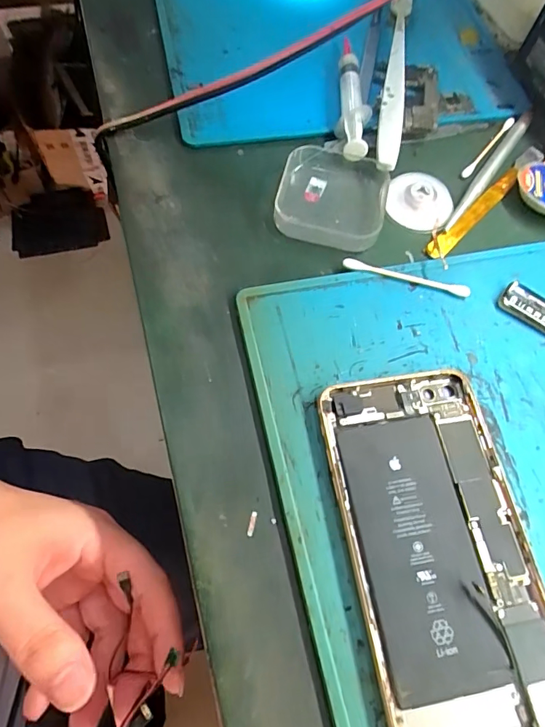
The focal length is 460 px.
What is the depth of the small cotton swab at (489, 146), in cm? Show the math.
Edges: (514, 117), (461, 178)
Actual span ≈ 5.3 cm
Span in pixels = √((514 - 461)² + (178 - 117)²) = 81 px
Depth = focal length × actual span / span in pixels = 460 × 5.3 / 81 = 30.1 cm
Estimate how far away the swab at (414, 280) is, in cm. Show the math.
Edges: (342, 263), (470, 293)
Actual span ≈ 7.3 cm
Span in pixels = √((470 - 342)² + (293 - 263)²) = 131 px
Depth = focal length × actual span / span in pixels = 460 × 7.3 / 131 = 25.6 cm
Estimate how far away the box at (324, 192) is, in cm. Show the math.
Edges: (278, 187), (385, 214)
Actual span ≈ 6.6 cm
Span in pixels = √((385 - 278)² + (214 - 187)²) = 110 px
Depth = focal length × actual span / span in pixels = 460 × 6.6 / 110 = 27.6 cm
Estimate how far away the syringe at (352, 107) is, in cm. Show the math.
Edges: (348, 40), (348, 160)
Actual span ≈ 7.8 cm
Span in pixels = 160 - 40 = 120 px
Depth = focal length × actual span / span in pixels = 460 × 7.8 / 120 = 29.9 cm
